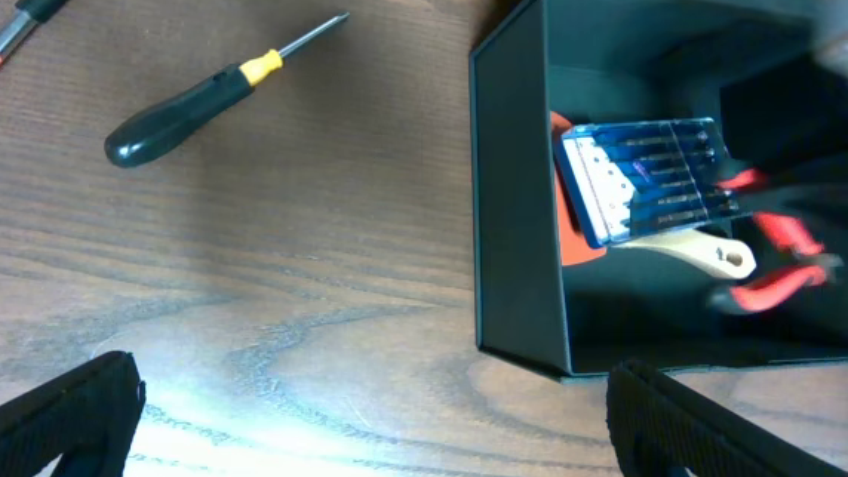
Q1. Camera view: the black-handled screwdriver near (220, 82) left or right of the gripper?
A1. left

Q2. How would the gripper need to translate, in its own coordinates, for its tips to touch the black-gripped hammer near (2, 42)? In cm, please. Use signs: + is right and up and forward.
A2. -18.1, 4.5, 17.2

Q3. In the approach direction, what's the distance between the fingertips and the black-handled screwdriver near (220, 82)? In cm, please.
A3. 18.3

